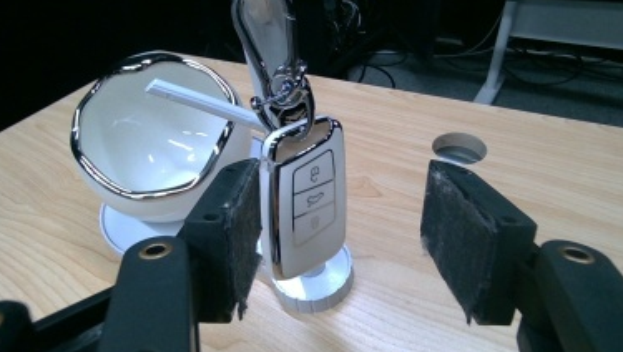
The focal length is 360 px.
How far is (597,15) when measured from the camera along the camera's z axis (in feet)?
4.092

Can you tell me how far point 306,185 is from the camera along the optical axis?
0.467ft

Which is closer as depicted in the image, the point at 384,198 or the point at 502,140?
the point at 384,198

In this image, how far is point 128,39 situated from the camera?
4.117 feet

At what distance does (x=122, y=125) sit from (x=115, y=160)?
0.029 m

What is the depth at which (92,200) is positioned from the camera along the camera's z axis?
36.0 cm

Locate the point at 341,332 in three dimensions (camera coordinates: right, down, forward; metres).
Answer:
(0.019, 0.101, 0.231)

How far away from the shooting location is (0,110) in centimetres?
98.6

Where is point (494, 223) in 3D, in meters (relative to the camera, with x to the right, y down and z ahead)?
(0.037, 0.010, 0.073)

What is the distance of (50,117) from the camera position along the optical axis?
499mm

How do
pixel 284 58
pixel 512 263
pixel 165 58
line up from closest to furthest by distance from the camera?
1. pixel 512 263
2. pixel 284 58
3. pixel 165 58

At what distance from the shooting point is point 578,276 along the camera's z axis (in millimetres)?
61

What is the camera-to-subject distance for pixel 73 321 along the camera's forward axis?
64 millimetres

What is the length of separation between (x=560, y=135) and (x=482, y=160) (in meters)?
0.087

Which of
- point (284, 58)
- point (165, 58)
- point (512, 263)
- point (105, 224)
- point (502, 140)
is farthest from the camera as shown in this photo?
point (502, 140)

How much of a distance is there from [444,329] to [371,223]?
97 millimetres

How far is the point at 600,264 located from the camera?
0.063 m

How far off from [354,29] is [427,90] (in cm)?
49.7

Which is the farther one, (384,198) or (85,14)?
(85,14)

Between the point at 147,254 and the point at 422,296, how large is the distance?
215mm

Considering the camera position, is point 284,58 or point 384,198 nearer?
point 284,58

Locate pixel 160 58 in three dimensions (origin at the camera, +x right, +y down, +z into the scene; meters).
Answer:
(-0.114, -0.089, 0.273)

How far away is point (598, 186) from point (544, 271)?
0.300 metres
